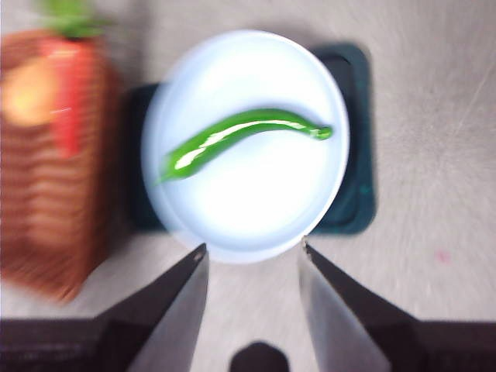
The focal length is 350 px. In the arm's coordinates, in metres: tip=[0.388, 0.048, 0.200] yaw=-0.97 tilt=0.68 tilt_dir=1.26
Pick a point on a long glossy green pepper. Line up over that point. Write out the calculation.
Long glossy green pepper: at (187, 159)
Going straight down, the gripper lands at: (354, 252)
Offset right in the picture ≈ -0.140 m
Offset up in the picture ≈ 0.082 m
Picture right, in the arm's axes = (cos(yaw), sin(yaw)) = (cos(-0.97), sin(-0.97)) = (0.565, -0.825)
Picture up, in the arm's axes = (-sin(yaw), cos(yaw)) = (0.825, 0.565)
Move = offset right · picture right + offset up · picture up = -0.140 · (0.565, -0.825) + 0.082 · (0.825, 0.565) = (-0.011, 0.162) m
New position = tip + move = (0.388, 0.048) + (-0.011, 0.162) = (0.377, 0.210) m
Length of the move = √((-0.011)² + 0.162²) = 0.162 m
Lined up before the move (within 0.02 m)? 0.162 ≥ 0.02, so no
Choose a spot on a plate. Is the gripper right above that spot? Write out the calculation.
Plate: at (266, 191)
Going straight down, the gripper lands at: (354, 252)
Offset right in the picture ≈ -0.074 m
Offset up in the picture ≈ 0.052 m
Picture right, in the arm's axes = (cos(yaw), sin(yaw)) = (cos(-0.97), sin(-0.97)) = (0.565, -0.825)
Picture up, in the arm's axes = (-sin(yaw), cos(yaw)) = (0.825, 0.565)
Move = offset right · picture right + offset up · picture up = -0.074 · (0.565, -0.825) + 0.052 · (0.825, 0.565) = (0.001, 0.090) m
New position = tip + move = (0.388, 0.048) + (0.001, 0.090) = (0.389, 0.138) m
Length of the move = √(0.001² + 0.090²) = 0.090 m
Lined up (within 0.02 m)? 0.090 ≥ 0.02, so no
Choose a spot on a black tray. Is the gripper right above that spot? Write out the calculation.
Black tray: at (350, 213)
Going straight down, the gripper lands at: (354, 252)
Offset right in the picture ≈ -0.001 m
Offset up in the picture ≈ 0.032 m
Picture right, in the arm's axes = (cos(yaw), sin(yaw)) = (cos(-0.97), sin(-0.97)) = (0.565, -0.825)
Picture up, in the arm's axes = (-sin(yaw), cos(yaw)) = (0.825, 0.565)
Move = offset right · picture right + offset up · picture up = -0.001 · (0.565, -0.825) + 0.032 · (0.825, 0.565) = (0.026, 0.019) m
New position = tip + move = (0.388, 0.048) + (0.026, 0.019) = (0.414, 0.067) m
Length of the move = √(0.026² + 0.019²) = 0.032 m
Lined up (within 0.02 m)? 0.032 ≥ 0.02, so no
